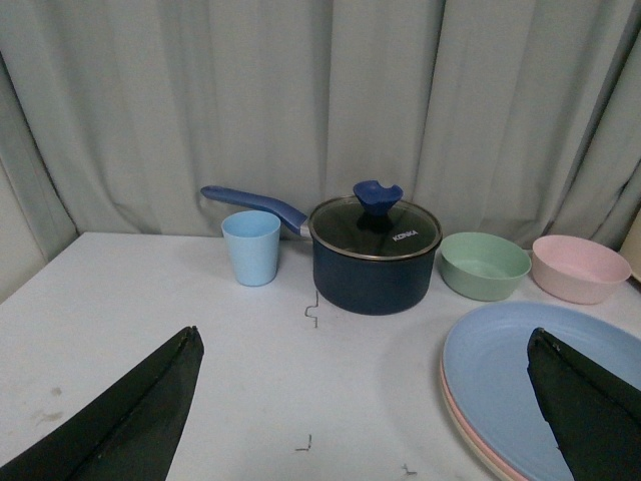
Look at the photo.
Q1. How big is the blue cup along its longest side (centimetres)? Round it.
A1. 10

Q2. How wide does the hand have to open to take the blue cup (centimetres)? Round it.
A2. 6

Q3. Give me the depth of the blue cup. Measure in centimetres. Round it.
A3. 53

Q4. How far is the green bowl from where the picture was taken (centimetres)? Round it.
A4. 60

